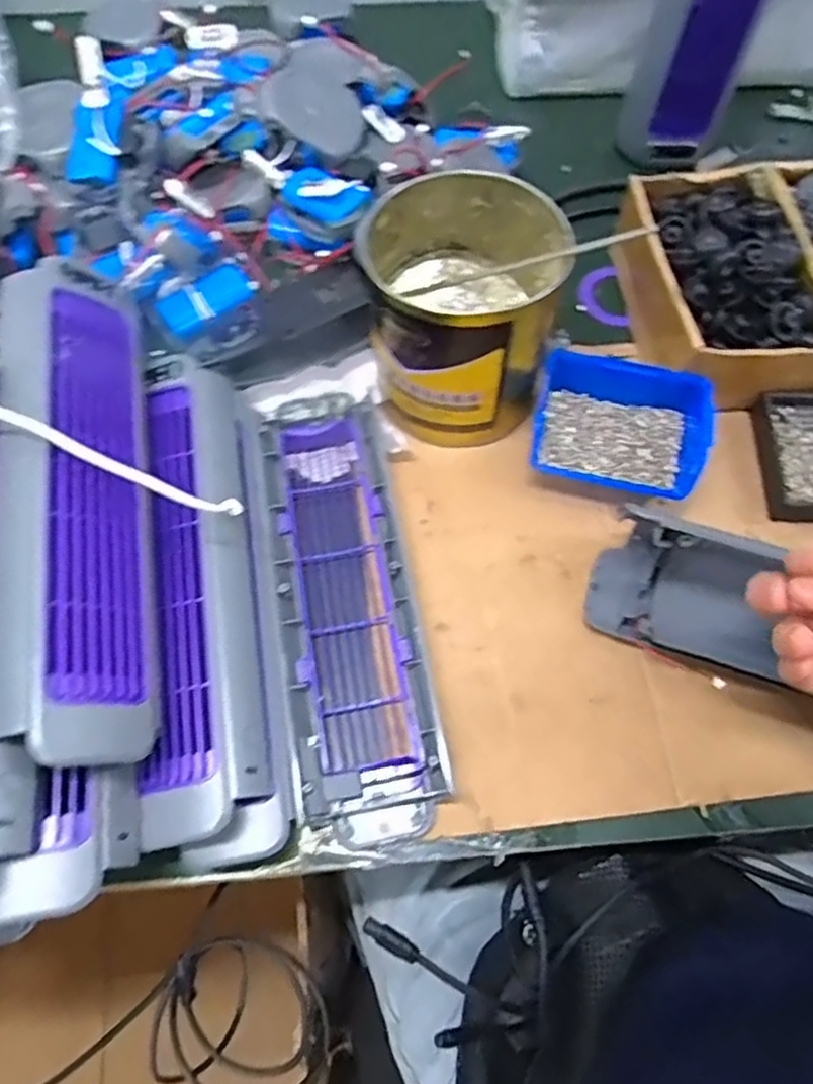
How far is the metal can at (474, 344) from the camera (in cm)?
45.7
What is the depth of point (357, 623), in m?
0.42
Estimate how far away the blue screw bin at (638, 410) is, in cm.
46.9
